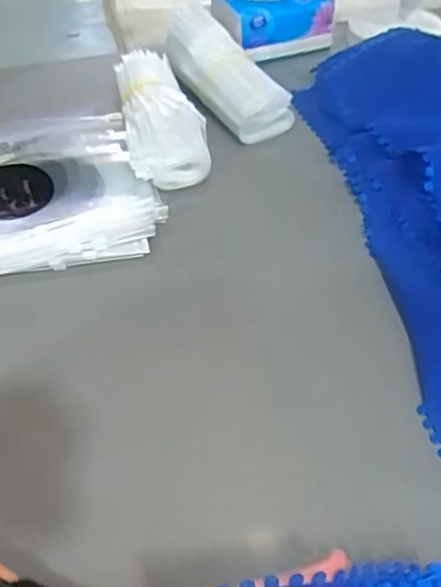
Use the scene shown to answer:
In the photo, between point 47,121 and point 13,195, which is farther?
point 47,121

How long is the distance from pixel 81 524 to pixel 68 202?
347 mm

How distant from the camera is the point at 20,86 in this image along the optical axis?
0.844 m

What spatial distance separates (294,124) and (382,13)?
0.283 metres

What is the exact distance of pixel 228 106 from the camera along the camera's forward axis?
0.737 meters

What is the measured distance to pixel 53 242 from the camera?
23.14 inches

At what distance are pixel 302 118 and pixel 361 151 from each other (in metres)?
0.102

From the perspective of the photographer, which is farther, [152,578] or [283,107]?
[283,107]

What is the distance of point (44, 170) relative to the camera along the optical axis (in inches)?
27.99

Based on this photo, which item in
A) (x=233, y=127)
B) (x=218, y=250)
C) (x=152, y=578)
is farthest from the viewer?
(x=233, y=127)

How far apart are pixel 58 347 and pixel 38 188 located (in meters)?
0.230

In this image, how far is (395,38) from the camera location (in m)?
0.793

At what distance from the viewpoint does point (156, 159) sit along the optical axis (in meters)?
0.661

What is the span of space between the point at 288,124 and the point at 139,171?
19.8 cm

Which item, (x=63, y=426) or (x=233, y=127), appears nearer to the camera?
(x=63, y=426)

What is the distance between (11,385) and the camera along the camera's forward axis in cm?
50.8

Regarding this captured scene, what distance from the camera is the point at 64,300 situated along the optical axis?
570 mm

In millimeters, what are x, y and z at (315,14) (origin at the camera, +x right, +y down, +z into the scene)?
(120, -347, 854)

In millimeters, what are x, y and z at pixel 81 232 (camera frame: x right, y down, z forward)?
(-125, -53, 591)

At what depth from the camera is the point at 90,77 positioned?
2.672 feet

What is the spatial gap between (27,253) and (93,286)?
0.216 ft

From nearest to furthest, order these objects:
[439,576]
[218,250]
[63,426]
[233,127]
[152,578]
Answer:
[439,576]
[152,578]
[63,426]
[218,250]
[233,127]

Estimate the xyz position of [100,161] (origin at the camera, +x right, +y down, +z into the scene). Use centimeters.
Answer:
(-12.9, -13.9, 71.5)
